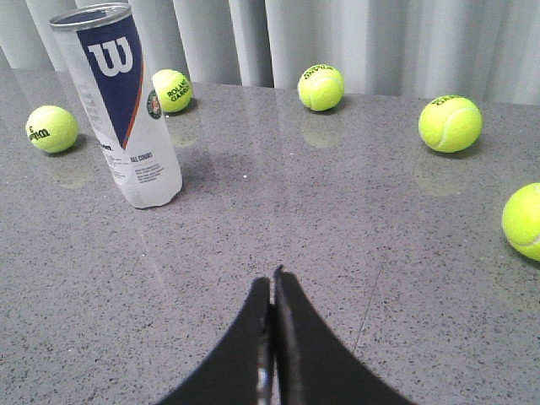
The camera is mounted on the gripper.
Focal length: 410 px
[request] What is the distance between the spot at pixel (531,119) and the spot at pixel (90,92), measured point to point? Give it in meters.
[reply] approximately 0.54 m
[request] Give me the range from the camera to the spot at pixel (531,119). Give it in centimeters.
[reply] approximately 55 cm
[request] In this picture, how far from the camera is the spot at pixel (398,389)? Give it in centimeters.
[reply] approximately 28 cm
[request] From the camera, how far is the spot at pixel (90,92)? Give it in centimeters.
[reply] approximately 38 cm
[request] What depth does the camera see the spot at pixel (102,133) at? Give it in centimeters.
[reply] approximately 41 cm
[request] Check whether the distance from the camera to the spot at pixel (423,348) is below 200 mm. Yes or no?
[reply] no
